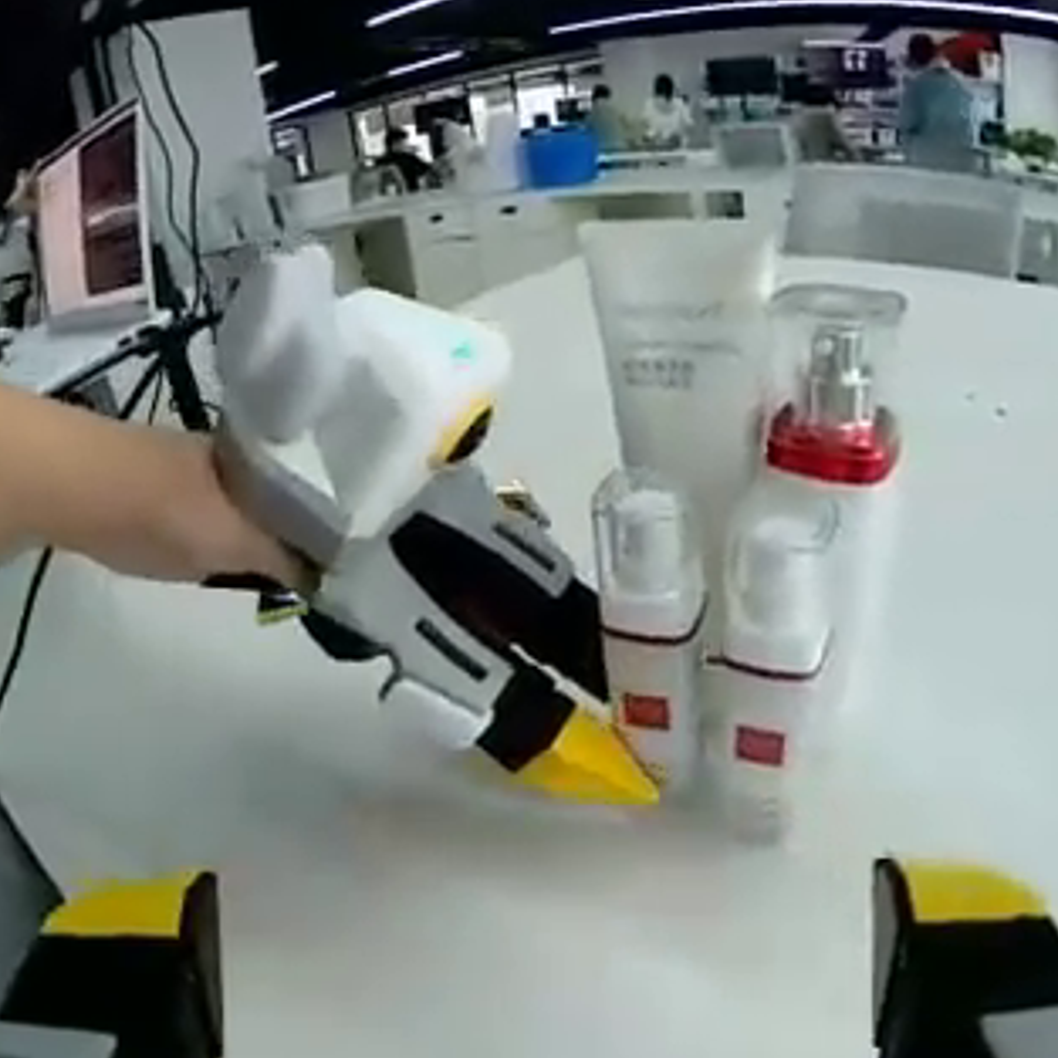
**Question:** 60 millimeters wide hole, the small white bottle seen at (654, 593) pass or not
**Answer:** yes

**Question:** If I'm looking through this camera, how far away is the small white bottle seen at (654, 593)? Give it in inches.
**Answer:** about 7.6 inches

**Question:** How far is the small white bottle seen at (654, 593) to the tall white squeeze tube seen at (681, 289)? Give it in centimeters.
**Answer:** about 8.9 centimeters

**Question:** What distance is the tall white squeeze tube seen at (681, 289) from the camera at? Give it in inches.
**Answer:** about 7.7 inches

